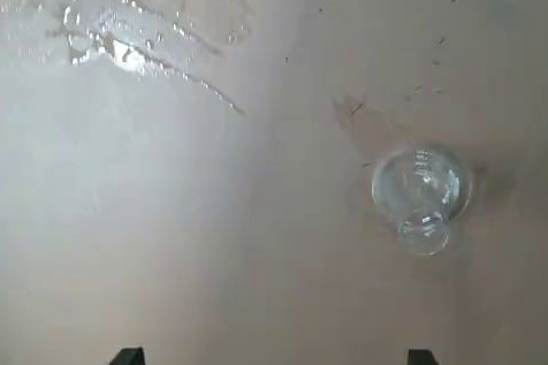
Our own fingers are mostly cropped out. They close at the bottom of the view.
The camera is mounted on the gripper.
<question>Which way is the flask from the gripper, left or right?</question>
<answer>right</answer>
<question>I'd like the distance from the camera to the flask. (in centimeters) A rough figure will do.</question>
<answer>about 45 cm</answer>
